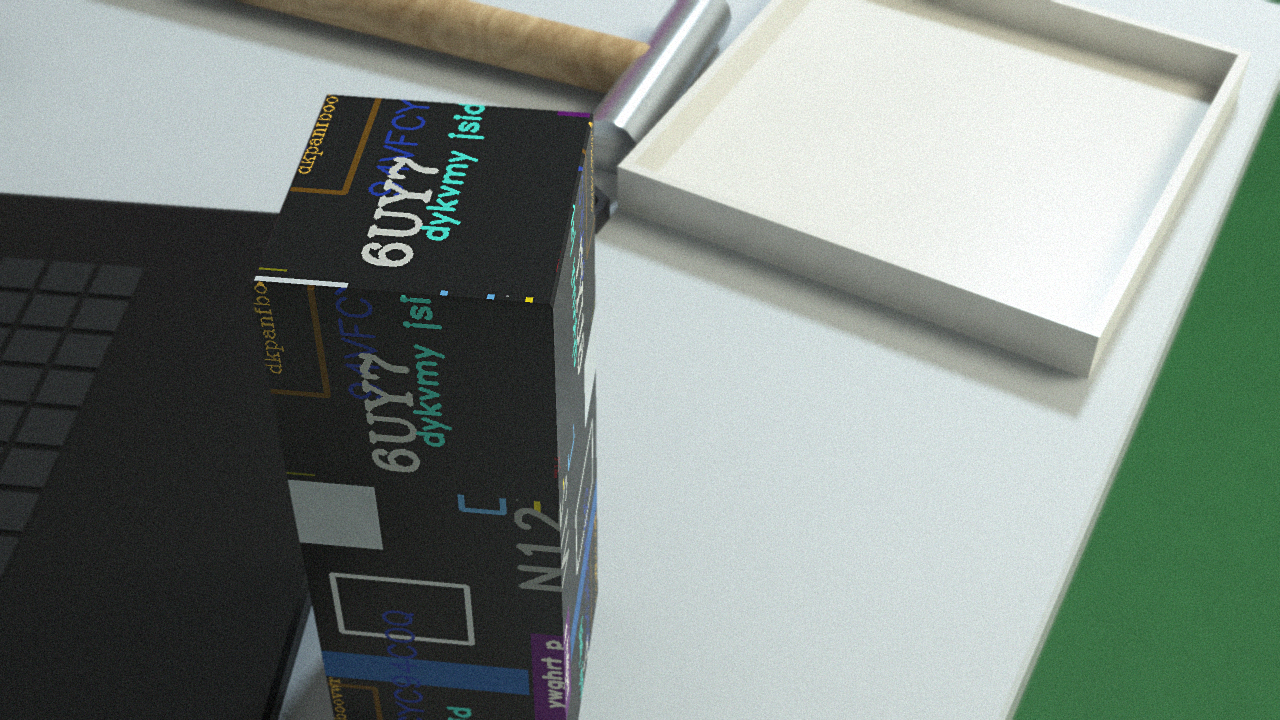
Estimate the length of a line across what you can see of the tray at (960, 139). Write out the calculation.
Real size ≈ 20.1 cm
Edge pixels: (722, 53), (1172, 216)
Size in pixels = √((1172 − 722)² + (216 − 53)²) = 479 px
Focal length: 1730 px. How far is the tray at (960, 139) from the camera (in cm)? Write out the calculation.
Distance = focal length × real size / size in pixels = 1730 × 20.1 / 479 = 72.6 cm
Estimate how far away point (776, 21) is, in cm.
77.7
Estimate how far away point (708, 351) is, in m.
0.642
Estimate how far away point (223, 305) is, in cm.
63.9
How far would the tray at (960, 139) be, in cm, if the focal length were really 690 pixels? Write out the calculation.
Distance = focal length × real size / size in pixels = 690 × 20.1 / 479 = 29.0 cm
